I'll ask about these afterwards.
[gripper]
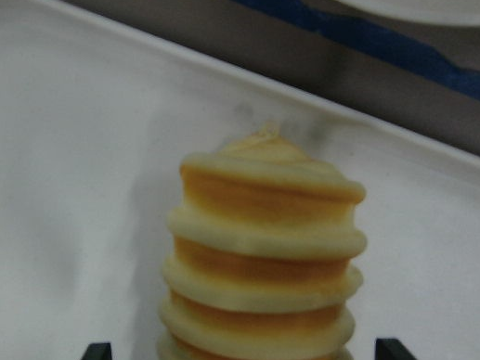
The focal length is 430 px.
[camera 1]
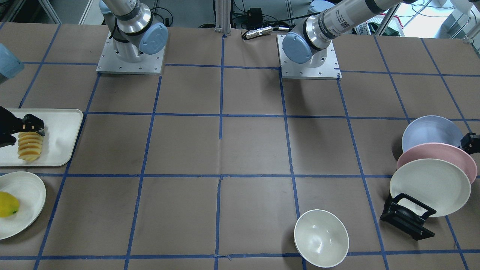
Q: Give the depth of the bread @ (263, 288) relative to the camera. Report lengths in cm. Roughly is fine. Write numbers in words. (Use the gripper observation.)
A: Twelve centimetres
